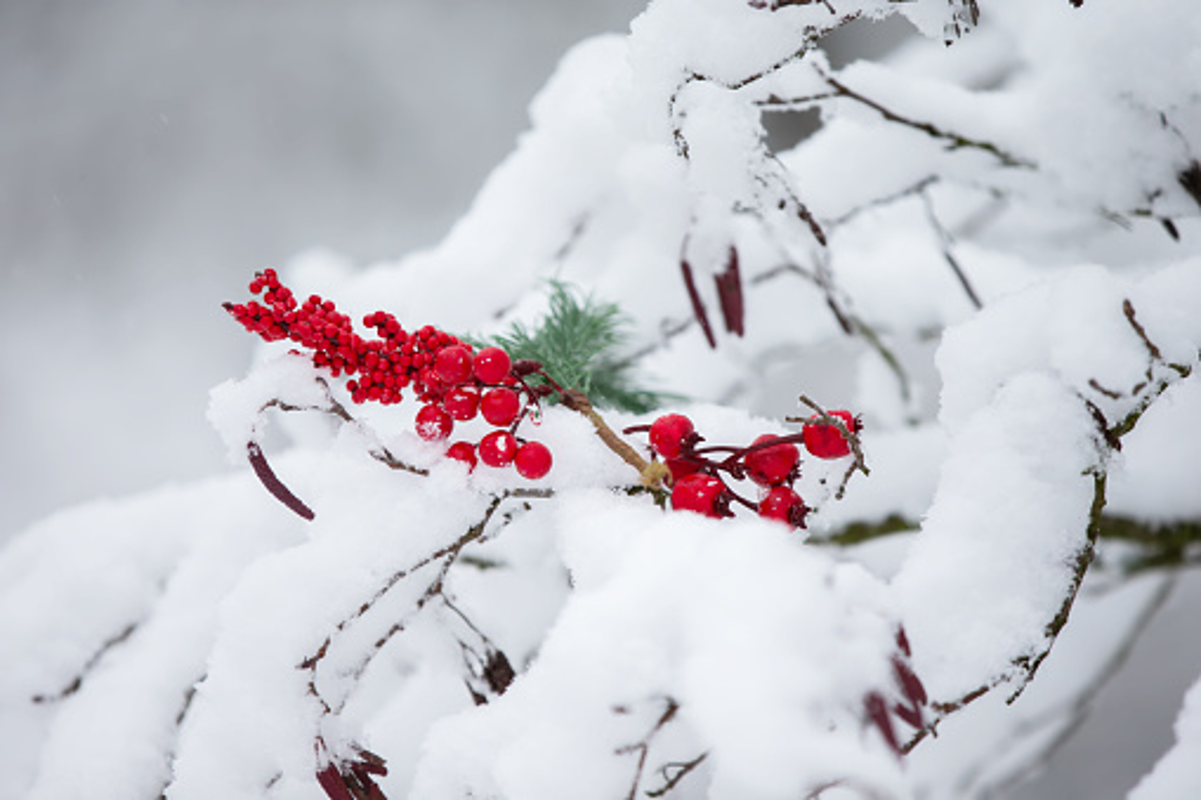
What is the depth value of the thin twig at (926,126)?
39.9 cm
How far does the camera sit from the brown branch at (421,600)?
32.2 cm
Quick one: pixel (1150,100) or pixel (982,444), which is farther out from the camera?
Pixel (1150,100)
